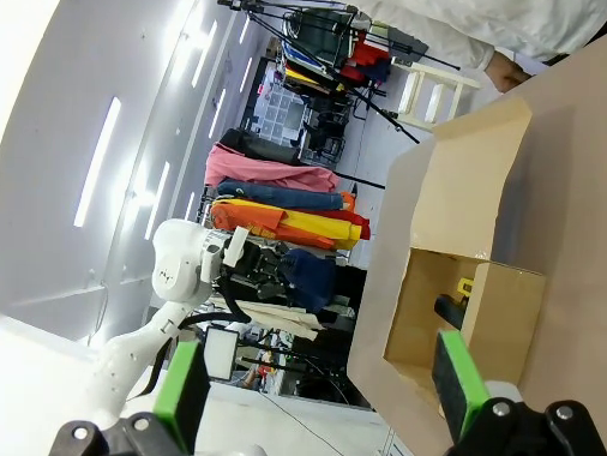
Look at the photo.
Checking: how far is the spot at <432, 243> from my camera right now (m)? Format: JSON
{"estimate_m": 0.59}
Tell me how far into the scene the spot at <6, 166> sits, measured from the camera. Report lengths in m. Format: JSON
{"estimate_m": 1.94}
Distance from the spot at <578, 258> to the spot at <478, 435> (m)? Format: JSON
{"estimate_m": 0.39}
